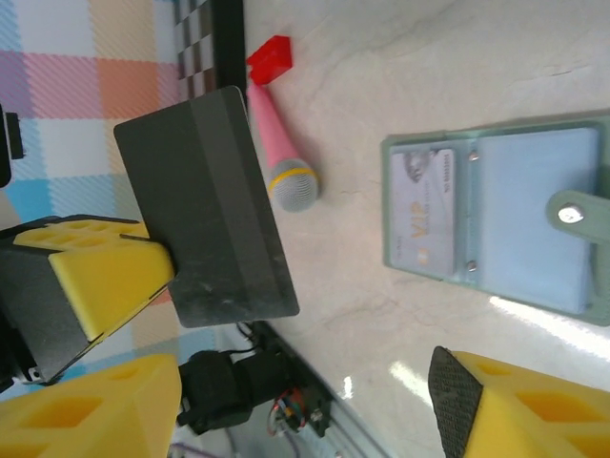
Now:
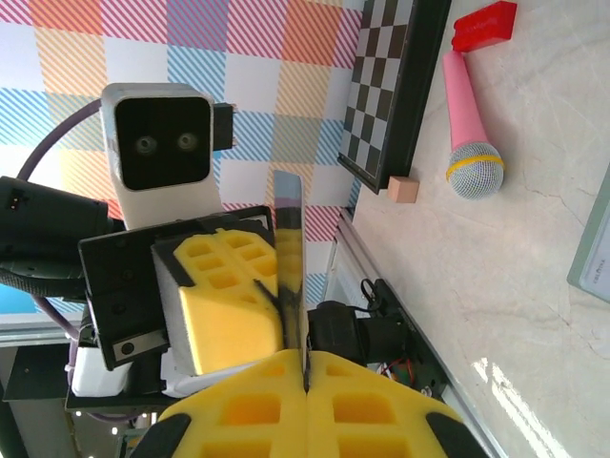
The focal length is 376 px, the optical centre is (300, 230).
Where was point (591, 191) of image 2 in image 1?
[377, 180]
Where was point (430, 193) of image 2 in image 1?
hidden
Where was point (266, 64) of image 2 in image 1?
[87, 125]
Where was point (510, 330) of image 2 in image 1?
[361, 326]
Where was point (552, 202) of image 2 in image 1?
[357, 198]
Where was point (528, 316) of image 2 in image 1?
[369, 307]
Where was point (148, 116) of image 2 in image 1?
moved
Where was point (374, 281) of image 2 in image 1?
[251, 323]
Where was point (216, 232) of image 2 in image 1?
moved
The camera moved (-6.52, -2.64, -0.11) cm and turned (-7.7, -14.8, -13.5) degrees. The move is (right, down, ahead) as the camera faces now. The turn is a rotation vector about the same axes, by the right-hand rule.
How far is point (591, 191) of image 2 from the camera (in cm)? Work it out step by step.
Match in image 1: (377, 180)
Lens distortion: small
Without the rotation = (377, 180) rotated by (7.7, 14.8, 13.5) degrees = (507, 154)
Disparity in x = 507 - 591 = -84 px
Pixels from centre = 507 - 300 = 207 px
Depth = (focal length * move right - pixels from centre * move ahead) / disparity = (376 * (-6.52) - 207 * (-0.11)) / (-84) = (-2451.52 - (-22.77)) / (-84) = -2428.75 / (-84) = 28.9 cm
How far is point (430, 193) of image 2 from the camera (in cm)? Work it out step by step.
Match in image 1: hidden, so can't triangulate
Estimated depth ~ 47.7 cm
